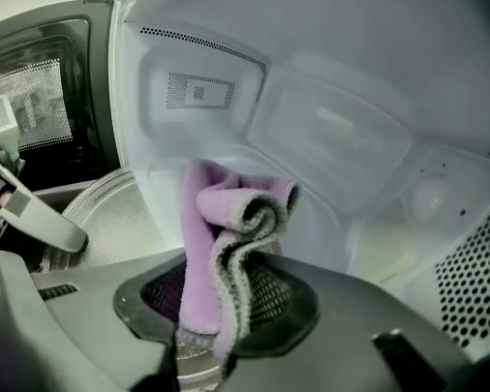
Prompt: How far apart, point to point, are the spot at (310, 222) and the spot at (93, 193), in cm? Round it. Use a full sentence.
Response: The spot at (310, 222) and the spot at (93, 193) sit about 29 centimetres from each other.

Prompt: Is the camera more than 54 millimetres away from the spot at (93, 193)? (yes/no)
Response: yes

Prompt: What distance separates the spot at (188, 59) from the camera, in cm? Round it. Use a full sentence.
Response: The camera sees the spot at (188, 59) at a depth of 14 centimetres.

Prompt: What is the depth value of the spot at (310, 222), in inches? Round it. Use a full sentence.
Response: The distance from the camera to the spot at (310, 222) is 8 inches.

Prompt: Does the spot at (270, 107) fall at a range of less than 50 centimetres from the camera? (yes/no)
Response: yes

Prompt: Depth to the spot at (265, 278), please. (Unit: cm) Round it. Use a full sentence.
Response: Seen from the camera, the spot at (265, 278) lies at a depth of 8 centimetres.

